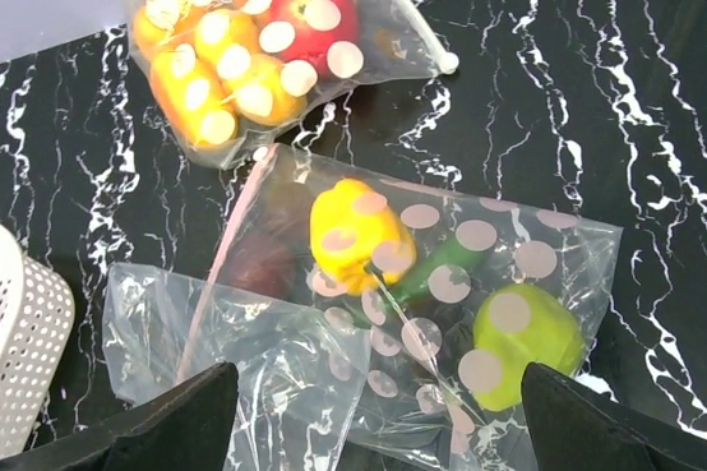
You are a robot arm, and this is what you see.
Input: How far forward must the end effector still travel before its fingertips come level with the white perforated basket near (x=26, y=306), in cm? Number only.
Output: 18.4
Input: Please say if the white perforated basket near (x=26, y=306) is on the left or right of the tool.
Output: left
